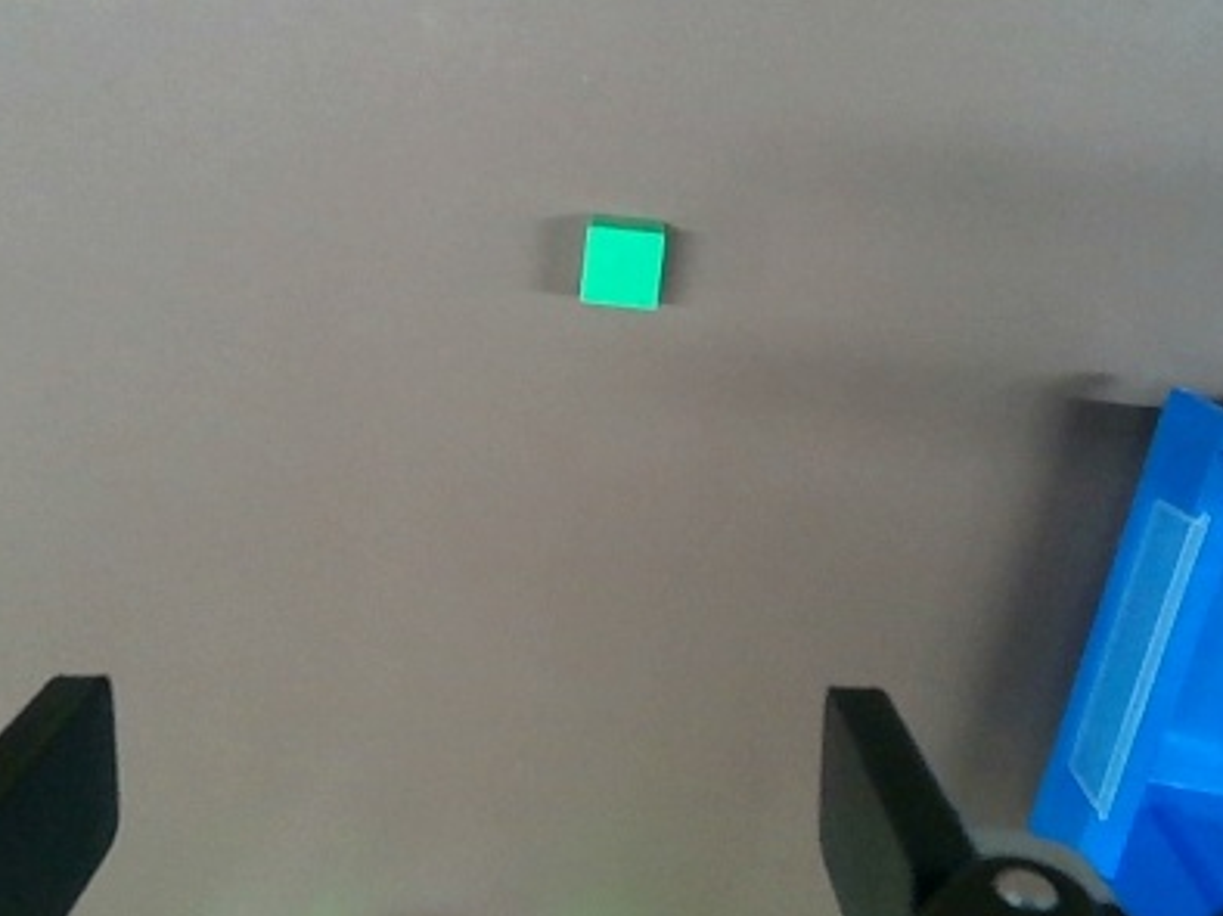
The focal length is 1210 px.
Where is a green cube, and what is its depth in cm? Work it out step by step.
Pixel: (622, 249)
Opposite edges: (619, 305), (628, 221)
Size in the image = sqrt((628 - 619)^2 + (305 - 221)^2) = 84 px
Actual size ≈ 3.8 cm
Distance from the camera = focal length * actual size / size in the image = 1210 * 3.8 / 84 = 54.7 cm
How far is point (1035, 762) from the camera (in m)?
0.626
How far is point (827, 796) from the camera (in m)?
0.144
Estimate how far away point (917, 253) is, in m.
0.563
